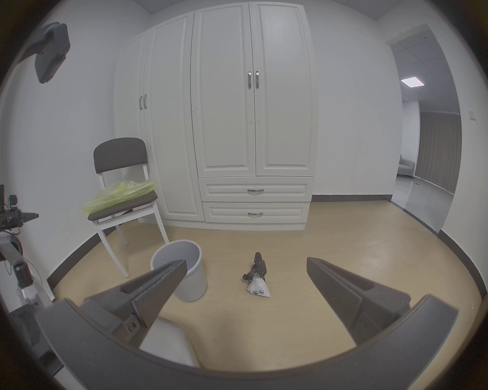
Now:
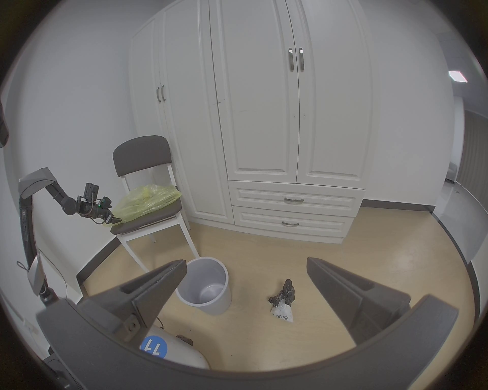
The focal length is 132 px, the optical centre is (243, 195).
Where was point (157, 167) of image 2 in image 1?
[133, 167]
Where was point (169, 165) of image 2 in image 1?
[145, 166]
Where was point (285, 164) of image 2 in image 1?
[245, 160]
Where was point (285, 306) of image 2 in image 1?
[259, 280]
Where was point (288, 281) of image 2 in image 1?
[257, 254]
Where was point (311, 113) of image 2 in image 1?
[264, 119]
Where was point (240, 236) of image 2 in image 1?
[211, 232]
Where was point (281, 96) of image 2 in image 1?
[241, 107]
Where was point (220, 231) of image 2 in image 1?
[192, 230]
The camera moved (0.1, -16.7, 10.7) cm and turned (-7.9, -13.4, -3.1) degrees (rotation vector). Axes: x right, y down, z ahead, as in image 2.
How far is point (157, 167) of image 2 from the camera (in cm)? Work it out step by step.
Same point in image 1: (133, 167)
Lens distortion: too large to triangulate
Estimated depth ~ 95.3 cm
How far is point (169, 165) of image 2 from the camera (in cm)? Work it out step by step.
Same point in image 1: (145, 166)
Lens distortion: too large to triangulate
Estimated depth ~ 81.5 cm
